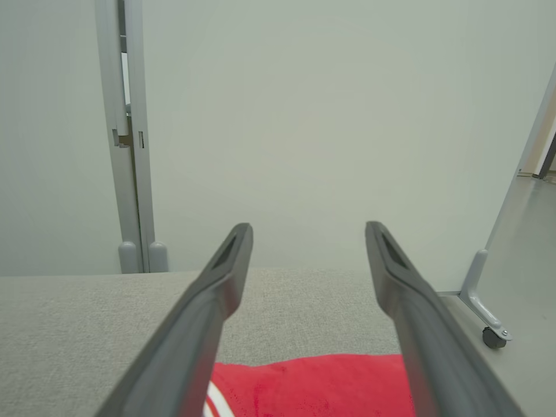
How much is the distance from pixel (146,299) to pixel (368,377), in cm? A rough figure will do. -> Best guess: 26 cm.
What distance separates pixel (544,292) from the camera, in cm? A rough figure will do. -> Depth: 122 cm.
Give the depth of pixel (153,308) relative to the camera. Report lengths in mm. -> It's roughly 330 mm from the lens.
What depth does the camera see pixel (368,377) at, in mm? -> Estimated at 200 mm.
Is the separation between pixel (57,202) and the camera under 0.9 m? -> yes
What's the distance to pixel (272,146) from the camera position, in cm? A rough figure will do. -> 67 cm, roughly.
